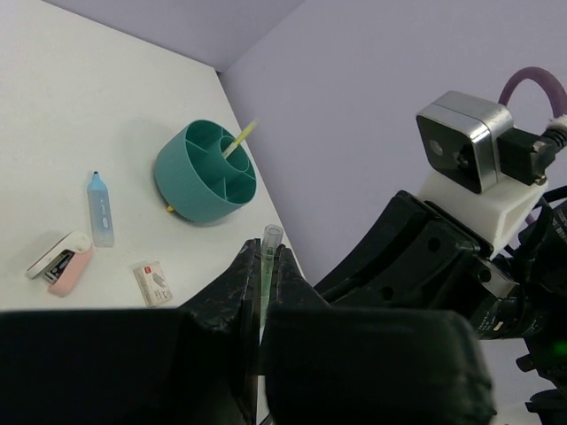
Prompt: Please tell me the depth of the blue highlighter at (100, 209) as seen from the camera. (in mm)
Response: 433

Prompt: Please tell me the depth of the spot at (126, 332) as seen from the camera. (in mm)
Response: 33

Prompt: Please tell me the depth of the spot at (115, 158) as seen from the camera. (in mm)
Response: 494

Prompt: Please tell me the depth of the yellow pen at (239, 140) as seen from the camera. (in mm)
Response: 539

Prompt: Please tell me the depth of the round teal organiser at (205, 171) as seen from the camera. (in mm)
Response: 519

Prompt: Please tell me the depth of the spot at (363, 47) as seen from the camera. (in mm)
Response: 710

